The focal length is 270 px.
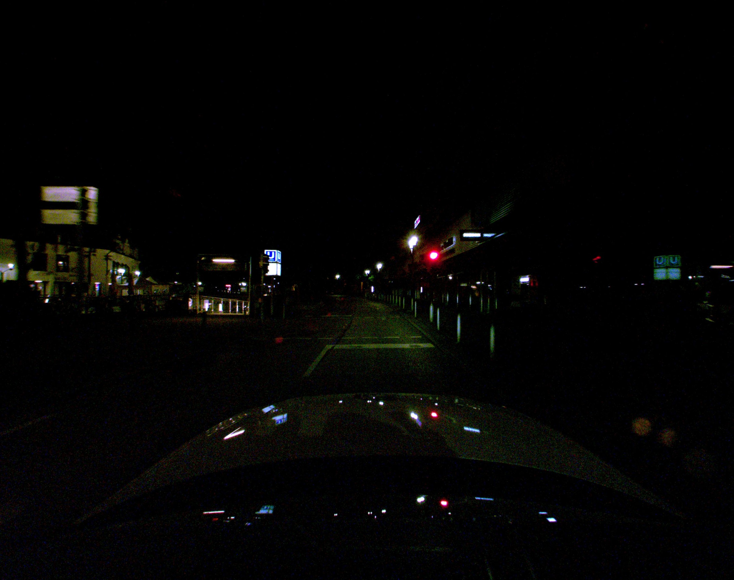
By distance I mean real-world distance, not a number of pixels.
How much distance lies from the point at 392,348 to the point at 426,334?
231cm

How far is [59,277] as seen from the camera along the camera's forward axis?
107 ft

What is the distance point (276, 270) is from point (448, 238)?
1031 cm

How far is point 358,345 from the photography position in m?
7.39

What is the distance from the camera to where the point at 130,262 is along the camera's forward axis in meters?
50.8

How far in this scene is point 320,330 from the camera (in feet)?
33.5

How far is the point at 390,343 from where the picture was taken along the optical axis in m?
7.60

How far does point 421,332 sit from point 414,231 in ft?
68.5

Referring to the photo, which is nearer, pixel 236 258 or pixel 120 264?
pixel 236 258

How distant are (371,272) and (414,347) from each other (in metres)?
52.1

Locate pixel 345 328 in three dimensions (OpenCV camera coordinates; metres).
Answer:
(-1.05, 1.55, 10.79)

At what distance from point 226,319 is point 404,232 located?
3005cm

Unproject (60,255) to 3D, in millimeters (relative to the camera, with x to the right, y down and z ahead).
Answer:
(-36924, -3837, 32505)

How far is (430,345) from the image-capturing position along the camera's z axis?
24.0 feet

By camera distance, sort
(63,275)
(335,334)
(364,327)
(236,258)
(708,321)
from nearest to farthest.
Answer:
(708,321) → (335,334) → (364,327) → (236,258) → (63,275)

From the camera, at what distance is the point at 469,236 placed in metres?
11.0

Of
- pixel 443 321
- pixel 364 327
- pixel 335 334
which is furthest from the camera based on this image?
pixel 443 321

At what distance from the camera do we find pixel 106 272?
121ft

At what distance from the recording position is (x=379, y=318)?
562 inches

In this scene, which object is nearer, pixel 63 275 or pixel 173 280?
pixel 63 275

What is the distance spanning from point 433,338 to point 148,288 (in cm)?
4568

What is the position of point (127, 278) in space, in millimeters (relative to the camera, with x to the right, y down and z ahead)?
(-39208, -1604, 43944)

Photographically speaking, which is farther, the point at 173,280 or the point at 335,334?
the point at 173,280
